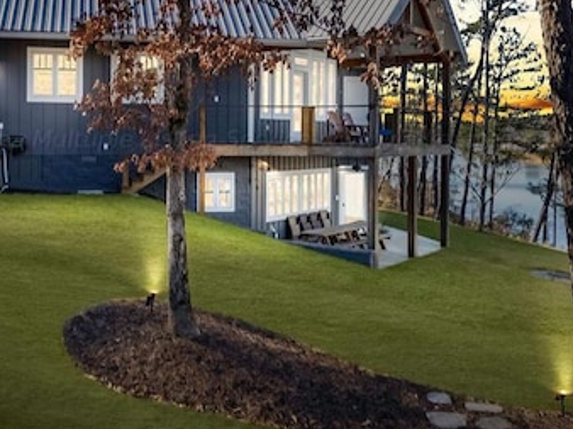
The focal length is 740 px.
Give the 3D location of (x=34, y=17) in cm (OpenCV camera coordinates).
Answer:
(-646, -503, 1814)

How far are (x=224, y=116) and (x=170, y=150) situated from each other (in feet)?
35.0

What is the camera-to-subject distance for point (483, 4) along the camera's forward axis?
3121 centimetres

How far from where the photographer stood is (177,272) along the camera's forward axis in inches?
353

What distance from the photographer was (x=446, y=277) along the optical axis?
1727cm

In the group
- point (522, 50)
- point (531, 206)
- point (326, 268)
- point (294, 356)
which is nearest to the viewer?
point (294, 356)

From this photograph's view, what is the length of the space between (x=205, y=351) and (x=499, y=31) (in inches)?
1134

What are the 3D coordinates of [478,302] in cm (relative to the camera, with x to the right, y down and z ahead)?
(371, 168, 1497)

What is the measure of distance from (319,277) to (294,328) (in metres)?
3.90

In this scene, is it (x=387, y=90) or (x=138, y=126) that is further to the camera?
(x=387, y=90)

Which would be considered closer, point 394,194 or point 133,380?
point 133,380

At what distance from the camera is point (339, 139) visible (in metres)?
19.4

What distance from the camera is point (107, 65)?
18.9m

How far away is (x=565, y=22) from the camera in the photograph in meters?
6.64

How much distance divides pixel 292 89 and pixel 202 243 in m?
6.65

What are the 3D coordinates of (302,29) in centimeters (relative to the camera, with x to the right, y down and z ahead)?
(20, -225, 887)

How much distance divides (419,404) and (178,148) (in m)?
4.00

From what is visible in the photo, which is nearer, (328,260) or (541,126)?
(328,260)

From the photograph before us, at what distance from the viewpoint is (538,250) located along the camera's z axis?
23.6m

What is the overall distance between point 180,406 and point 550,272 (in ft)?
47.3

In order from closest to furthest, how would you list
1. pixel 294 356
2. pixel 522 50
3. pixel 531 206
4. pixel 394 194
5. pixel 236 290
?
pixel 294 356 → pixel 236 290 → pixel 522 50 → pixel 394 194 → pixel 531 206

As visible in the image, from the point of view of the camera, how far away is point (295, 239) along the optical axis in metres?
20.7

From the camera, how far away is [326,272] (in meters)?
15.4
